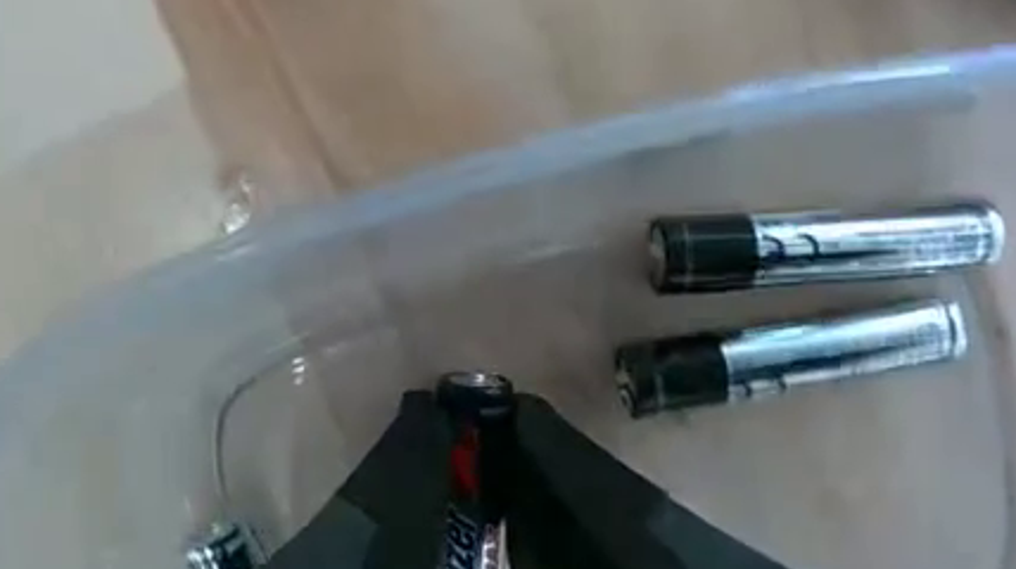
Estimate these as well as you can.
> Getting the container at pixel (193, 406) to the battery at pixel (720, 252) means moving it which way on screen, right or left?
right
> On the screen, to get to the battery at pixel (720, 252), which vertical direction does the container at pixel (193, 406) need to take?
up
